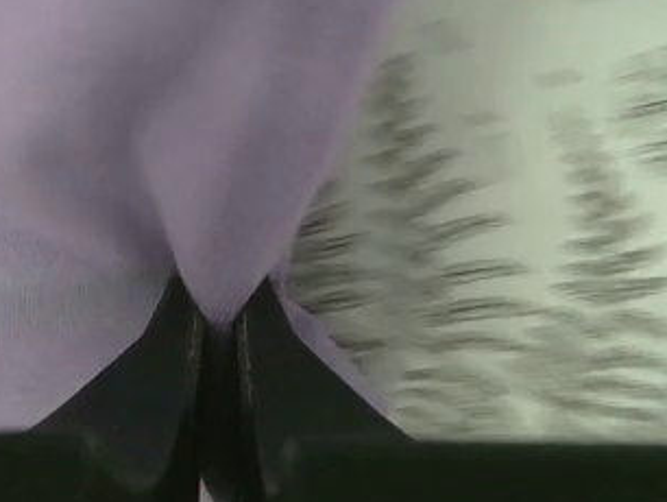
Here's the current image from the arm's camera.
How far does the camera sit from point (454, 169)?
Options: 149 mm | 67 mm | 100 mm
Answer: 149 mm
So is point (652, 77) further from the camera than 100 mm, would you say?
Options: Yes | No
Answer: Yes
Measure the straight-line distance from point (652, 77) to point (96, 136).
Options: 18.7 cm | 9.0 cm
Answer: 9.0 cm
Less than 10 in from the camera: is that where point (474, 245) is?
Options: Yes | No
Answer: Yes
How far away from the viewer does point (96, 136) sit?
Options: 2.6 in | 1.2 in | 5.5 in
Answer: 5.5 in
